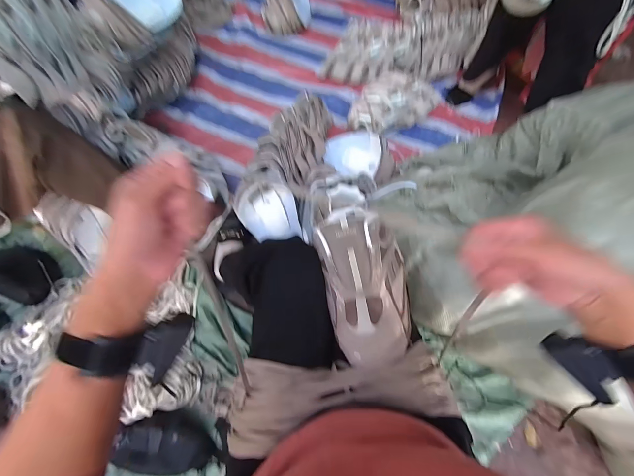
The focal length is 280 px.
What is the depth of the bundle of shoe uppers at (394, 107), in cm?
98.8
